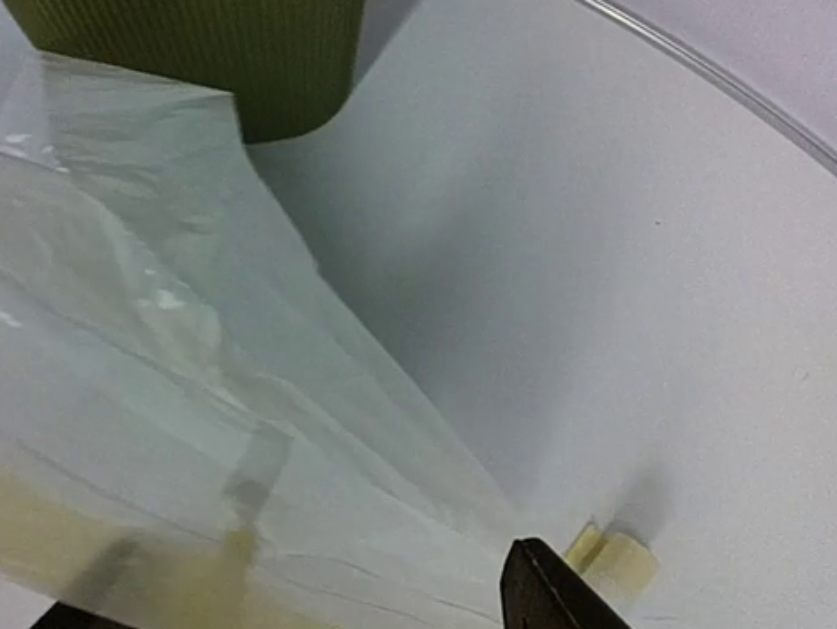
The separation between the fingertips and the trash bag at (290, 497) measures 24 cm.
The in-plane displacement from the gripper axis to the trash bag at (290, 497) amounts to 2 cm to the left and 17 cm down.
